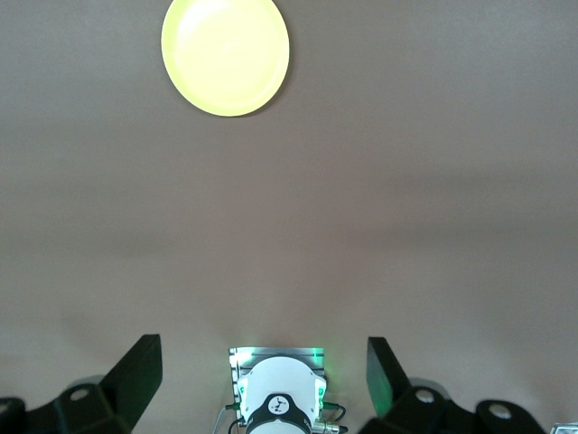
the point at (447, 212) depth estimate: 23.9 in.
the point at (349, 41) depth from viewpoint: 20.2 in.
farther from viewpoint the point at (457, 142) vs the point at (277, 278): The point at (277, 278).
